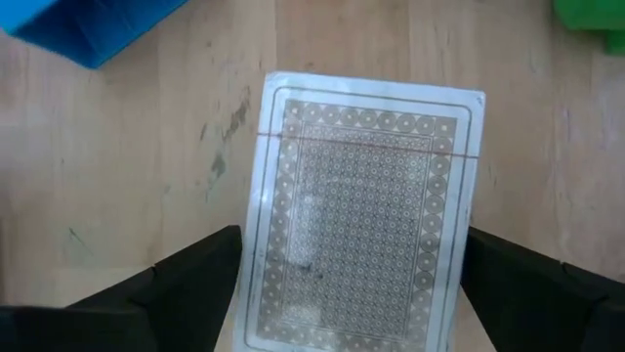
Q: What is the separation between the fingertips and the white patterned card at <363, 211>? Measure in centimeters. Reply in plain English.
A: The white patterned card at <363, 211> lies roughly 2.3 centimeters from the fingertips.
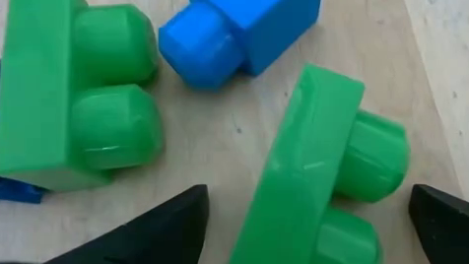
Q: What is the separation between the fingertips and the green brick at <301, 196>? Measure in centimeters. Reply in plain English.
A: The green brick at <301, 196> lies roughly 3.3 centimeters from the fingertips.
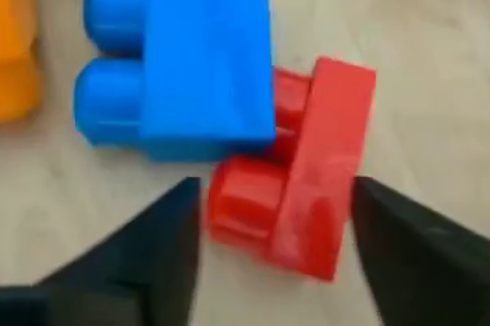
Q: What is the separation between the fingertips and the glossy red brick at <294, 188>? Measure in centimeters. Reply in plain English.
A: The glossy red brick at <294, 188> lies roughly 1.4 centimeters from the fingertips.
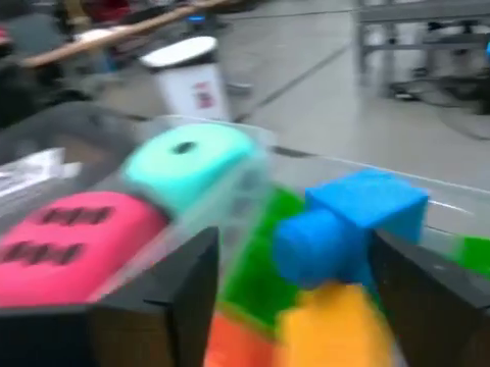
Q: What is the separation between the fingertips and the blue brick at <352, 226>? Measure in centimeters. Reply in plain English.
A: The blue brick at <352, 226> lies roughly 2.1 centimeters from the fingertips.
